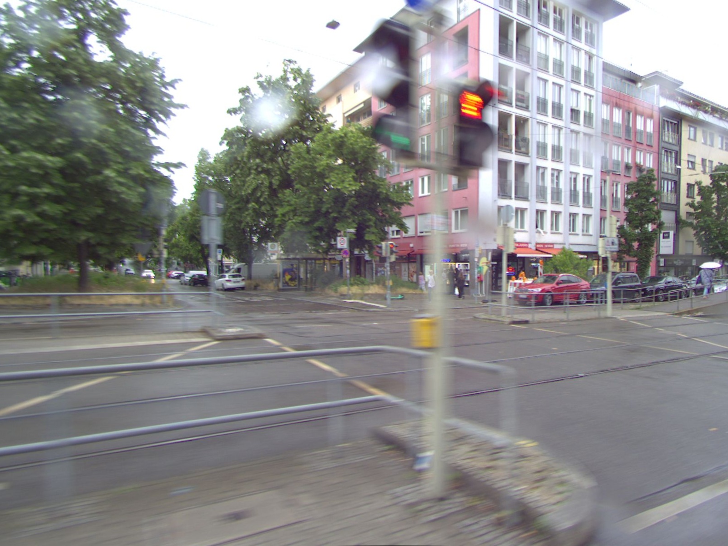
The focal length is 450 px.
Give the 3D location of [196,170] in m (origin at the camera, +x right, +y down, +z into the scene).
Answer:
(-14.84, -8.73, 41.08)

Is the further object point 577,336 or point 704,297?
point 704,297

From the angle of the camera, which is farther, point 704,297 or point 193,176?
point 193,176

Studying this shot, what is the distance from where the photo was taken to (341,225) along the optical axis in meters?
25.9

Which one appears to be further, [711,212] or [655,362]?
[711,212]

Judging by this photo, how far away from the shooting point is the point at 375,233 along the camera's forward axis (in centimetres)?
2746

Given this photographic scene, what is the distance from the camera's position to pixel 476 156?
9.68ft

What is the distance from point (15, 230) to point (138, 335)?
942 centimetres

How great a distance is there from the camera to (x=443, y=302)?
2.92 m

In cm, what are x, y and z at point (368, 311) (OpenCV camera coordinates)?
(20, 140, 1709)

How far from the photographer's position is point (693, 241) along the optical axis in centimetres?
4316

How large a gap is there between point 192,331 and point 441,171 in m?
8.96

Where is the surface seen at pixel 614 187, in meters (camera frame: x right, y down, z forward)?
(21.04, -6.96, 36.40)

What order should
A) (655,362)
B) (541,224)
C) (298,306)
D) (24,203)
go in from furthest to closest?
(541,224) → (298,306) → (24,203) → (655,362)

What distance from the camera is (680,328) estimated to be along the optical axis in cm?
1203

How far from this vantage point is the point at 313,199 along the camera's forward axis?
29172mm

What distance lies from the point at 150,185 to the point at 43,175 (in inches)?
149

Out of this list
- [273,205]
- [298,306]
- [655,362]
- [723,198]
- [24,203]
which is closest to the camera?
[655,362]

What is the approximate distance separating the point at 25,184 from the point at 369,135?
1660cm

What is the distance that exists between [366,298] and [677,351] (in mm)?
15980

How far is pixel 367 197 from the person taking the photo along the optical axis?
93.5 ft

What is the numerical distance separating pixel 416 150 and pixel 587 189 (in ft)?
118

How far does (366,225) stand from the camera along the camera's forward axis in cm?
2700
